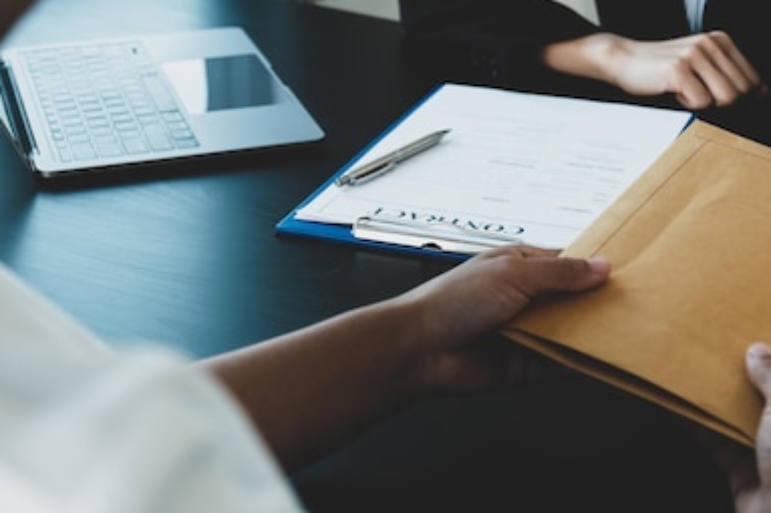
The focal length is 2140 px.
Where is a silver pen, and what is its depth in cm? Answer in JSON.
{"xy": [391, 159], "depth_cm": 161.3}
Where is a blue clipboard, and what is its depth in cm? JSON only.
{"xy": [461, 232], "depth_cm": 150.9}
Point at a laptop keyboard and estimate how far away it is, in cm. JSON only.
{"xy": [105, 101], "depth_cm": 173.0}
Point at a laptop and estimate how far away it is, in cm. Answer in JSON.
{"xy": [141, 101], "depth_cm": 173.9}
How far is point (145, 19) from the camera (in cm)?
196.4
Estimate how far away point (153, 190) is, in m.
1.61
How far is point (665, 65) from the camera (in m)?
1.85
